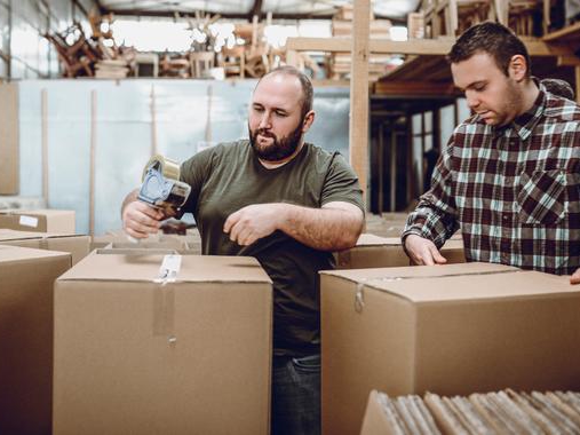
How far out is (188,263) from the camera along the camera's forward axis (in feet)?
4.30

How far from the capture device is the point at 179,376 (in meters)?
1.10

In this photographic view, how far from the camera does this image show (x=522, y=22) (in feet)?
16.9

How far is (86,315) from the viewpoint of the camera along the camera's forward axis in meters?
1.09

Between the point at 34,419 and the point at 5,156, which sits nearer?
the point at 34,419

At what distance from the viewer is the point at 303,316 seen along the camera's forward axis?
5.11 feet

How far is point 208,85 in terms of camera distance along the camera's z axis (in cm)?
768

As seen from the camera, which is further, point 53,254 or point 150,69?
point 150,69

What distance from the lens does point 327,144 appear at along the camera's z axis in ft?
24.9

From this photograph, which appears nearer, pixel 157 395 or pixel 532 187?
pixel 157 395

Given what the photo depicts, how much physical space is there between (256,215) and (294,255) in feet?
0.93

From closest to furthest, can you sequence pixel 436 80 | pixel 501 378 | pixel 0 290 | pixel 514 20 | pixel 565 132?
pixel 501 378 < pixel 0 290 < pixel 565 132 < pixel 514 20 < pixel 436 80

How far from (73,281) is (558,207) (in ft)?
4.33

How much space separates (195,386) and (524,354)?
647 mm

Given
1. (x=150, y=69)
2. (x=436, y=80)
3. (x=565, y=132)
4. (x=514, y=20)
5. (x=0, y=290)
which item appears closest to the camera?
(x=0, y=290)

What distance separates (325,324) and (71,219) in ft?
8.91

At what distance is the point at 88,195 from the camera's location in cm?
773

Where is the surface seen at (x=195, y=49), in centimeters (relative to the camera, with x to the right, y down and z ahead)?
(-173, -305, 984)

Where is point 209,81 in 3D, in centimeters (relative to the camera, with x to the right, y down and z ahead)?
(-114, -192, 768)

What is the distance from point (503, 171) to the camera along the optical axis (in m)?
1.71

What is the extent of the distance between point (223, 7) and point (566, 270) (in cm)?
1366

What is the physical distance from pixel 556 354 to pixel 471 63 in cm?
97

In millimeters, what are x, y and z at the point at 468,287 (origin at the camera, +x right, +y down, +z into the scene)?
(350, 138, 1073)
